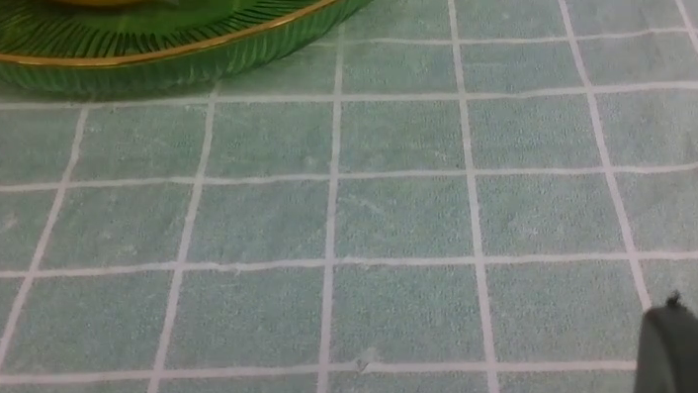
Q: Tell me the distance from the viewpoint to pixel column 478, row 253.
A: 0.28 meters.
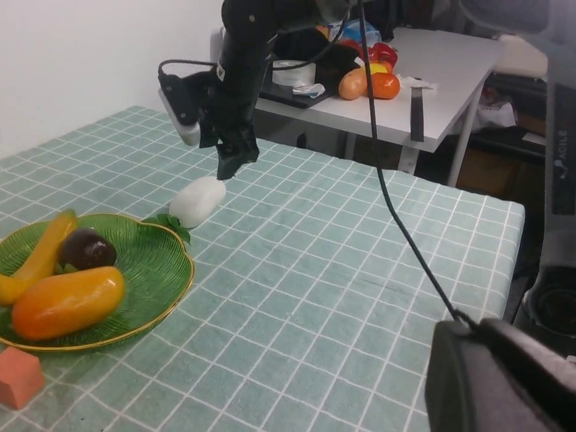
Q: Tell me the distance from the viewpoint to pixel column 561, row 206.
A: 0.50 meters.
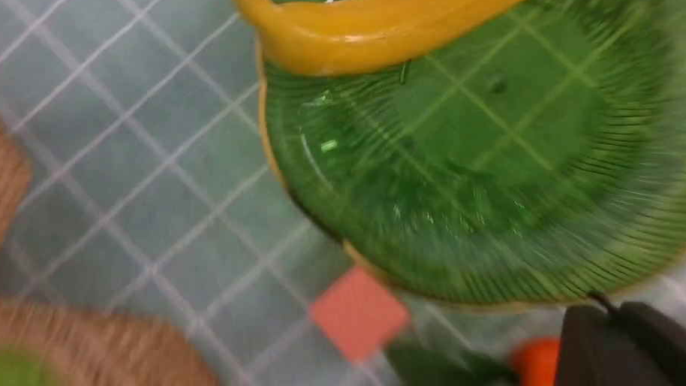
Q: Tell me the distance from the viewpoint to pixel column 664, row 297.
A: 0.33 meters.
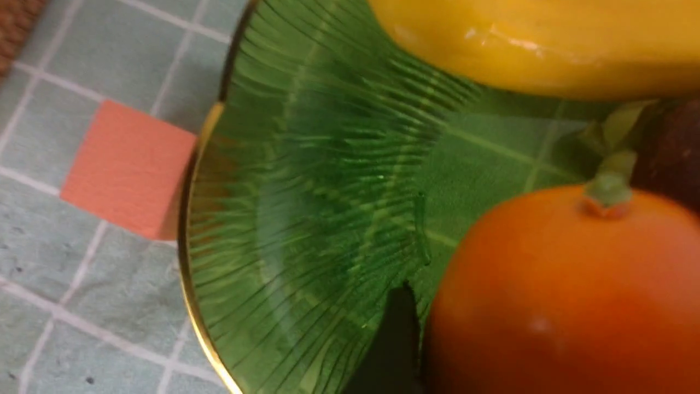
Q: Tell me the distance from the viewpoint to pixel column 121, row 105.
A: 0.16 meters.
